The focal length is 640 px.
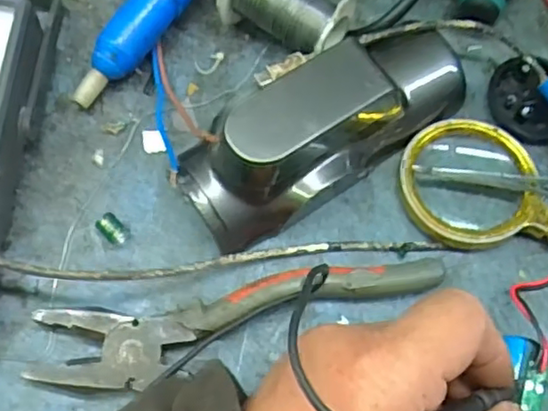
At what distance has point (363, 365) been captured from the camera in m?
0.204

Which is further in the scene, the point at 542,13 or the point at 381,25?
the point at 542,13

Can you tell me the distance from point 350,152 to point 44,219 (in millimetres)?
156

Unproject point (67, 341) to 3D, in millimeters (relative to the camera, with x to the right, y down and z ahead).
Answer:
(-96, 63, 300)

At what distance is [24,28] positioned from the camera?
309 mm

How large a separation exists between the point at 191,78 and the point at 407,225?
141mm

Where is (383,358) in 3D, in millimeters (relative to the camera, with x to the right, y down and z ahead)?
(35, 48, 204)

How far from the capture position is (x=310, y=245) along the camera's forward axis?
319 mm

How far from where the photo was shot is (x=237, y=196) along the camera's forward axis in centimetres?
30.0

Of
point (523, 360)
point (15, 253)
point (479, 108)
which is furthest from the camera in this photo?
point (479, 108)

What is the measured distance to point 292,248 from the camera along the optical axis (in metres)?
0.315

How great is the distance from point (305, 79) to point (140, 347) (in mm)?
141

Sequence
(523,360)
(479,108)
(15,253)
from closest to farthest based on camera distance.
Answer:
1. (523,360)
2. (15,253)
3. (479,108)

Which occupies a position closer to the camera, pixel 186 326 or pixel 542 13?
pixel 186 326

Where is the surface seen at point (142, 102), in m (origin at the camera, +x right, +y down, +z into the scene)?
(-0.070, -0.055, 0.345)

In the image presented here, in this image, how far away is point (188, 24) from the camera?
14.32 inches

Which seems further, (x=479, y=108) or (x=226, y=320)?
(x=479, y=108)

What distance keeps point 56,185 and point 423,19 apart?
0.680ft

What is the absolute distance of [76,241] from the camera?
31.8 centimetres

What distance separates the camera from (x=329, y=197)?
1.080 feet

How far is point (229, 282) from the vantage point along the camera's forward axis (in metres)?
0.315

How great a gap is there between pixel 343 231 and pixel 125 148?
0.121m

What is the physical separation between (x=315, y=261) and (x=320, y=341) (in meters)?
0.097
